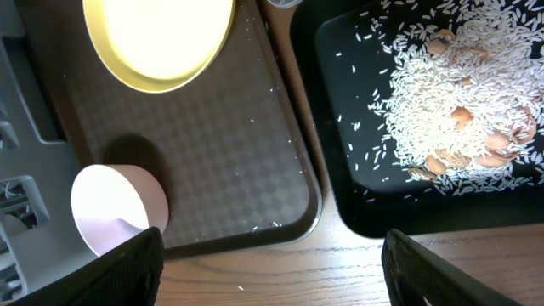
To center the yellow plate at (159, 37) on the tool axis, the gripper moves 11.8 centimetres left and 6.0 centimetres up.
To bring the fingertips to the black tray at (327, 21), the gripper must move 4.7 centimetres right, 7.5 centimetres up and 18.1 centimetres forward.
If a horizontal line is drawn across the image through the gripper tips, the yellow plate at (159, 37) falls above it.
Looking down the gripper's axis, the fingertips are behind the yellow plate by 24.2 centimetres.
